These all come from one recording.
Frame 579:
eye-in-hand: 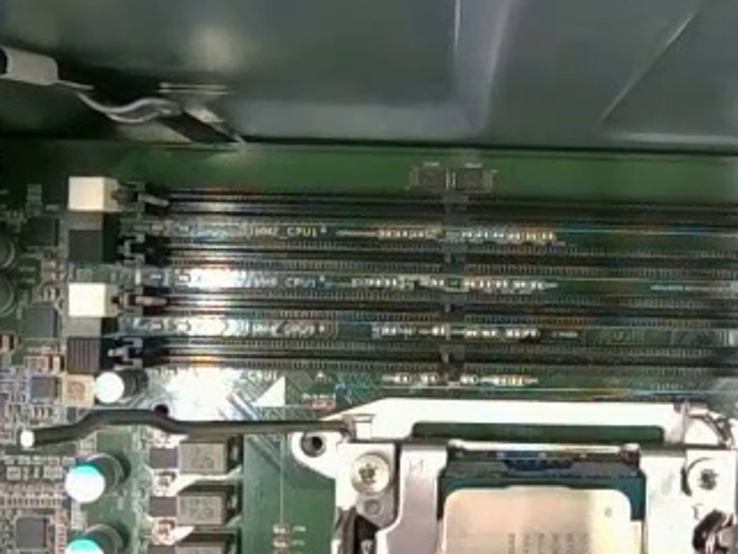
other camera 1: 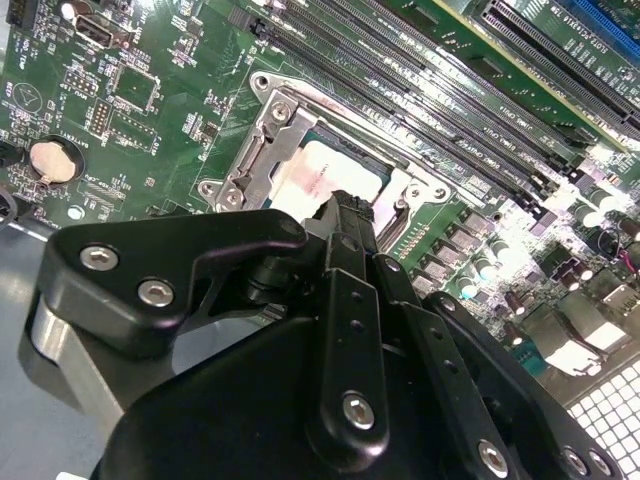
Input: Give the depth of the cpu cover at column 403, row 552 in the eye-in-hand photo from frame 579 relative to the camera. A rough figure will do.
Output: ~7 in
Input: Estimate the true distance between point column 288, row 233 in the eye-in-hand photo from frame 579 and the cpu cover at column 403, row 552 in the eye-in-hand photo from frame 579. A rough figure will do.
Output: ~3 in
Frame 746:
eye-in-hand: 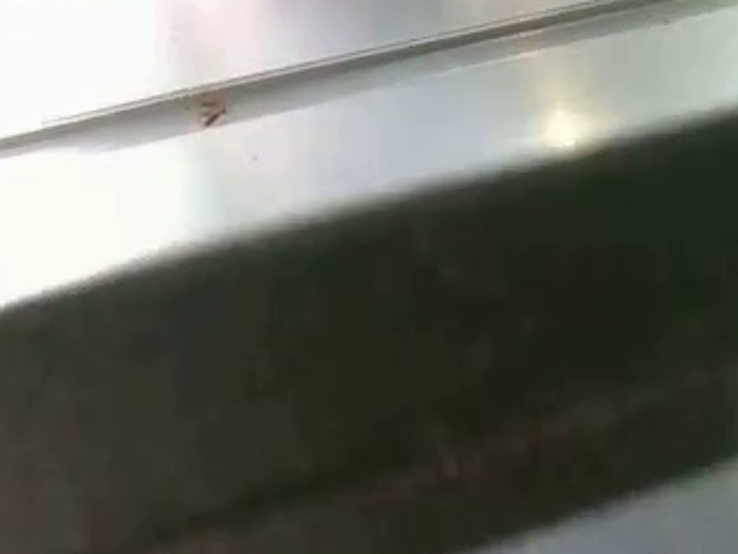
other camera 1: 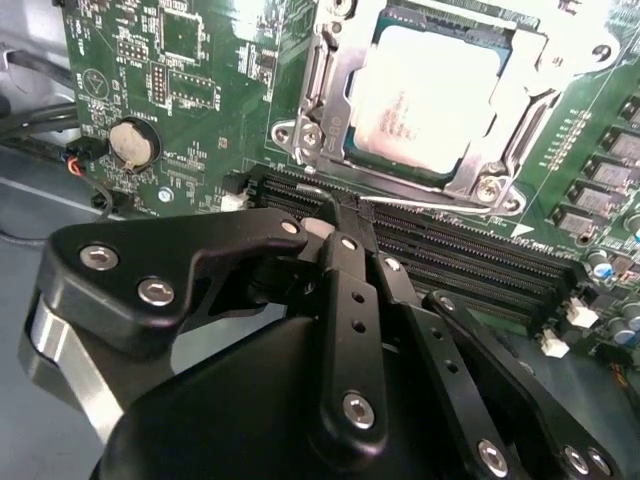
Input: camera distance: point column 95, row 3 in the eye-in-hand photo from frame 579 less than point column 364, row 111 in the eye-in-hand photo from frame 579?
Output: yes
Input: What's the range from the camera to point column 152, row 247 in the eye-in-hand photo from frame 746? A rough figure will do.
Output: ~8 in
